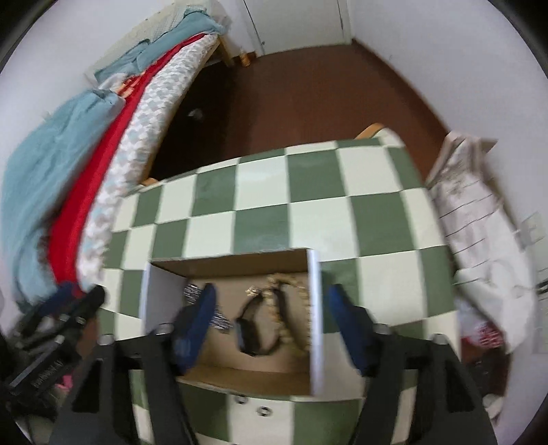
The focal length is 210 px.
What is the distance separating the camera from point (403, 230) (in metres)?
0.216

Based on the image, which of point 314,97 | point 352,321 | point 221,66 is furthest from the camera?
point 221,66

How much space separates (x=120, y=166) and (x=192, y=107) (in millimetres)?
1195

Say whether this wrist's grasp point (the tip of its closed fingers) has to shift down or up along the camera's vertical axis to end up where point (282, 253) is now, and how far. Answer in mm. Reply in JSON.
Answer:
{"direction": "up", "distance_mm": 20}

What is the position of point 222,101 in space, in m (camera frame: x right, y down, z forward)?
(-0.351, -0.922, 1.249)

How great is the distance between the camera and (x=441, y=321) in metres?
0.164

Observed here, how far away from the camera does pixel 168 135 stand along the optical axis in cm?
123.9

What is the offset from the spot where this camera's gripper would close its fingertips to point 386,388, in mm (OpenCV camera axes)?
(35, 13, -83)

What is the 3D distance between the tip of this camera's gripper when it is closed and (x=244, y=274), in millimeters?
113

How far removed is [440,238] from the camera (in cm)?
19.8

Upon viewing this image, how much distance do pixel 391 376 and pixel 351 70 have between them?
167.5cm

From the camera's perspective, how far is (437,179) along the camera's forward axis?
1.518ft

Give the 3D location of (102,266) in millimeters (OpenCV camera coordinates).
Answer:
(-368, 72, 345)

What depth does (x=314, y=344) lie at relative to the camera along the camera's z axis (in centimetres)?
13.6

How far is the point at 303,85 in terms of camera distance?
1.113 metres

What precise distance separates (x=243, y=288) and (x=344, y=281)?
11.5 centimetres

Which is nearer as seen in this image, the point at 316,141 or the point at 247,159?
the point at 247,159

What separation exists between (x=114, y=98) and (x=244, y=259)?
2.951 feet

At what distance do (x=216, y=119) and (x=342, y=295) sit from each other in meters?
1.348

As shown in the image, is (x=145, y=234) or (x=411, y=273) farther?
(x=145, y=234)

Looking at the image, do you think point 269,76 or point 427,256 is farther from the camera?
point 269,76

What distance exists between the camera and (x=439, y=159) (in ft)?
1.453

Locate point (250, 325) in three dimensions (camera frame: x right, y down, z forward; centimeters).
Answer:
(-2.4, 9.9, 21.0)

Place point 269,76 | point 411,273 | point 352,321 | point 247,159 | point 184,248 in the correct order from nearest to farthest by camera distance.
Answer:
point 352,321 → point 411,273 → point 184,248 → point 247,159 → point 269,76

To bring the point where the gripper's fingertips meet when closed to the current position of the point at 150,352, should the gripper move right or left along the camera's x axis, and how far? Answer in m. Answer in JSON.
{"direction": "left", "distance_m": 0.049}

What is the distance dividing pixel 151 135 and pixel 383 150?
0.626 m

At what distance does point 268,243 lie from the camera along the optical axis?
255mm
